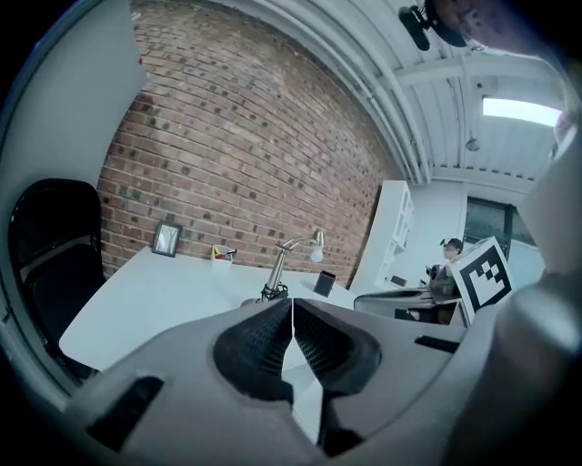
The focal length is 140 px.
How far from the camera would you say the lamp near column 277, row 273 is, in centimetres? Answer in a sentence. The distance between the lens and the lamp near column 277, row 273 is 37.1 cm.
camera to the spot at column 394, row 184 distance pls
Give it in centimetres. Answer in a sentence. Looking through the camera, the spot at column 394, row 184 is about 128.0 cm away.
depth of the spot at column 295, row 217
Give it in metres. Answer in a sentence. In camera coordinates, the spot at column 295, row 217 has a depth of 0.901 m.
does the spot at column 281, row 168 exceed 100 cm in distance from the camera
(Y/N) N
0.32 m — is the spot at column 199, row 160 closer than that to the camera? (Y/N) N
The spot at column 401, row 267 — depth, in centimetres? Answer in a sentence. The z-distance from the camera to the spot at column 401, row 267 is 185.1 cm.
